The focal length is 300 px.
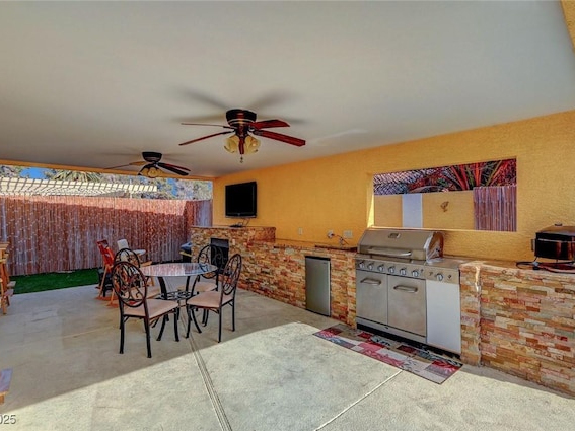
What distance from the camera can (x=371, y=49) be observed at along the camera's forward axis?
1.83 metres

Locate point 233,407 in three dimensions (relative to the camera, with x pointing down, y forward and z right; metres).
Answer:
(1.45, 2.26, -0.41)

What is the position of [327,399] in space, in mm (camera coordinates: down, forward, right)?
(1448, 2367, 311)

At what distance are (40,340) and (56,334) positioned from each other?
7.6 inches

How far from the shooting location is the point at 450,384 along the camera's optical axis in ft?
8.48

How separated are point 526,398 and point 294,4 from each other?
10.6 feet

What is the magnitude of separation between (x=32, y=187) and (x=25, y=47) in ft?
26.2

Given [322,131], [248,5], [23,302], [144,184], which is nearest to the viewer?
[248,5]

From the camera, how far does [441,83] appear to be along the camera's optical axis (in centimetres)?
233

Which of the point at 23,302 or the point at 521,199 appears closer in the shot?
the point at 521,199

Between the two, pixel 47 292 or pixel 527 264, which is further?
pixel 47 292

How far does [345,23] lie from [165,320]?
3.62 m

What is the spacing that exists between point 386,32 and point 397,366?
2.79 m

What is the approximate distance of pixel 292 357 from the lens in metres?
3.05

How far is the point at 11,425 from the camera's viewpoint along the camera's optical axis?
2.05m

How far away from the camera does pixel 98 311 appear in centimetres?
447

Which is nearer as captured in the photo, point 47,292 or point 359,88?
point 359,88

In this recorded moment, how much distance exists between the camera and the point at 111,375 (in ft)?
8.83

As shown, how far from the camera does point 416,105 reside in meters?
2.81

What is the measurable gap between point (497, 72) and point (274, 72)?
5.18 ft

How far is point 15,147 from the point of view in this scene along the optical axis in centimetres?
429

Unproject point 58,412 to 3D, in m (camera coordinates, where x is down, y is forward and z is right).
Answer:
(1.46, 2.19, -1.70)

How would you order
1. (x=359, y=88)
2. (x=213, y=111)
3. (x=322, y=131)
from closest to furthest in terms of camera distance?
(x=359, y=88), (x=213, y=111), (x=322, y=131)
